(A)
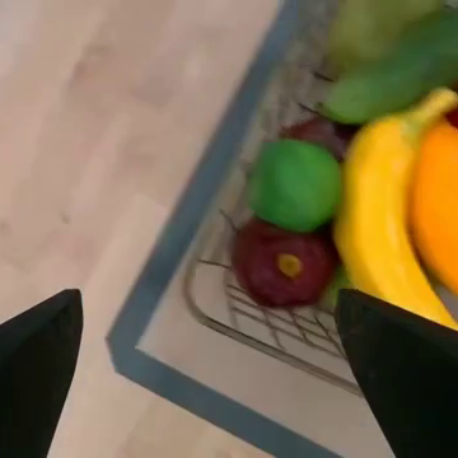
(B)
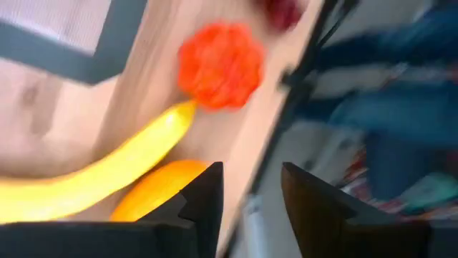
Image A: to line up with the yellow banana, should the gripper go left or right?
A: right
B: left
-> A
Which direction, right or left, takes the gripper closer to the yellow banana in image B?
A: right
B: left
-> B
